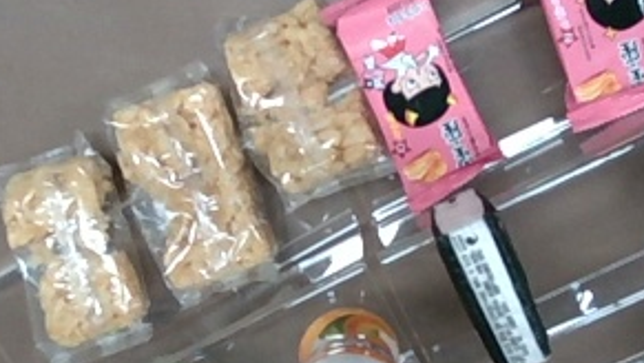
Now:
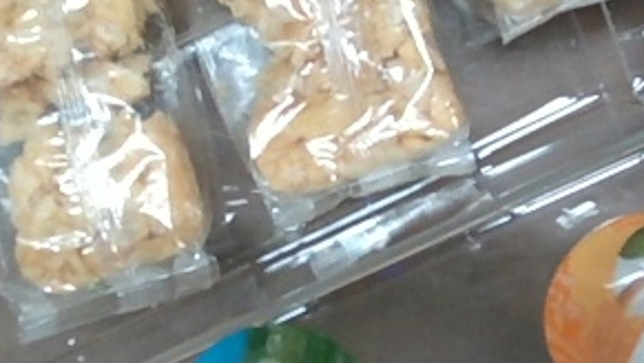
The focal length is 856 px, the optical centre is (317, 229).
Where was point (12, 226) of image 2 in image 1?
[42, 314]
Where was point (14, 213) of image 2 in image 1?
[43, 307]
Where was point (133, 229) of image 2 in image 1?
[106, 313]
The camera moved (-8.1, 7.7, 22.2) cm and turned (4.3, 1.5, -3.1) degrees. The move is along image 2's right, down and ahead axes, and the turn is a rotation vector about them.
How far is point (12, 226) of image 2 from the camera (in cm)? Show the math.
In image 1: (42, 314)
Lens distortion: small
Corrected for the turn = (42, 314) rotated by (-4.3, -1.5, 3.1) degrees = (8, 365)
Shift in y = 365 - 226 = 139 px
Pixels from centre = 365 - 229 = 136 px
Depth = (focal length * move down - pixels from centre * move ahead) / shift = (856 * 7.7 - 136 * 22.2) / 139 = (6591.2 - 3019.2) / 139 = 3572 / 139 = 25.7 cm
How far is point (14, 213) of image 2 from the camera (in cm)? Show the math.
In image 1: (43, 307)
Lens distortion: small
Corrected for the turn = (43, 307) rotated by (-4.3, -1.5, 3.1) degrees = (10, 357)
Shift in y = 357 - 213 = 144 px
Pixels from centre = 357 - 229 = 128 px
Depth = (focal length * move down - pixels from centre * move ahead) / shift = (856 * 7.7 - 128 * 22.2) / 144 = (6591.2 - 2841.6) / 144 = 3749.6 / 144 = 26.0 cm
